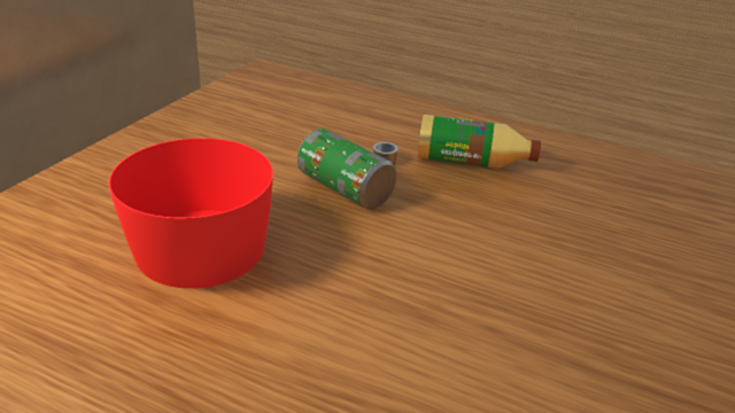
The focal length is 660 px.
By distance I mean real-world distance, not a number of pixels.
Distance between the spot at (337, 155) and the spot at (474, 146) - 20.2 cm
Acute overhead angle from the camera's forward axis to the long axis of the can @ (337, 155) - 48°
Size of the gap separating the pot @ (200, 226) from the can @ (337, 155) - 10.0 cm
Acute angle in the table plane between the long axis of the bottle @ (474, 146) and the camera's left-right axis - 10°
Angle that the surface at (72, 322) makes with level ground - 0°
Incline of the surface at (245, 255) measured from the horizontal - 81°
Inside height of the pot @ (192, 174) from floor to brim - 9.1 cm
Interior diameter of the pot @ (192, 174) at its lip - 16.3 cm
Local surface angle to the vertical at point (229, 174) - 8°
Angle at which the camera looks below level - 33°
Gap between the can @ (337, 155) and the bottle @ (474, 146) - 8.8 cm
